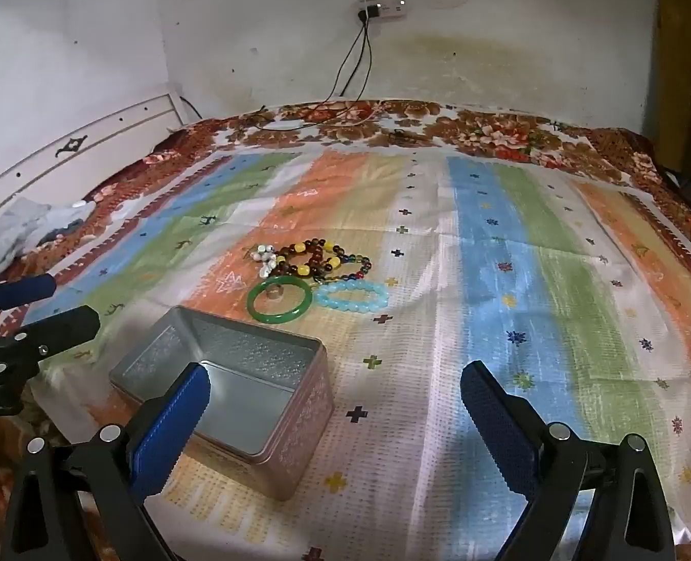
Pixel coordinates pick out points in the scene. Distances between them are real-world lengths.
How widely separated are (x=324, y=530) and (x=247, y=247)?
0.380 meters

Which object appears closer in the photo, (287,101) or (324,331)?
(324,331)

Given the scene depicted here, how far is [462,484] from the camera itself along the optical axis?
0.171 meters

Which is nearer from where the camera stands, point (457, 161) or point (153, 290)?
point (153, 290)

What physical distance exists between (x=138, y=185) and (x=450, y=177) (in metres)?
0.836

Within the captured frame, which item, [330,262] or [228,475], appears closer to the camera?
[228,475]

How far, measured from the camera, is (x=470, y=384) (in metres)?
0.103

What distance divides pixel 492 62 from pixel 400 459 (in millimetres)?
1194

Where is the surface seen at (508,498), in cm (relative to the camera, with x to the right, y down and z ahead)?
(11.2, 14.8, 15.4)

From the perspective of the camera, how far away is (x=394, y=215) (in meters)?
0.480

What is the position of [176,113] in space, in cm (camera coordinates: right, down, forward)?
(-76.8, -76.6, 113.9)

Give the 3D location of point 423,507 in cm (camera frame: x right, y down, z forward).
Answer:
(5.1, 14.7, 16.0)

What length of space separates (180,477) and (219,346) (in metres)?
0.117

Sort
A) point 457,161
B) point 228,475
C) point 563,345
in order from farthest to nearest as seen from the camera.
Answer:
point 457,161
point 563,345
point 228,475

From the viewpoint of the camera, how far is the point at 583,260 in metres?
0.372

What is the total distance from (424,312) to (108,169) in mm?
1158

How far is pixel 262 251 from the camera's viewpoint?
427 millimetres

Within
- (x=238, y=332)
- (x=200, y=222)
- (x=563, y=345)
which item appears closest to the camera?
(x=238, y=332)

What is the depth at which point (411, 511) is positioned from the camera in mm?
158

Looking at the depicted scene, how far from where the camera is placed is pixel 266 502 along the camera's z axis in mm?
169

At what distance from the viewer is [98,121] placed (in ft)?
2.575

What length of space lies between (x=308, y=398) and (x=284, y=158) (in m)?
0.731

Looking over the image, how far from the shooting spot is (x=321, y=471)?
0.614ft
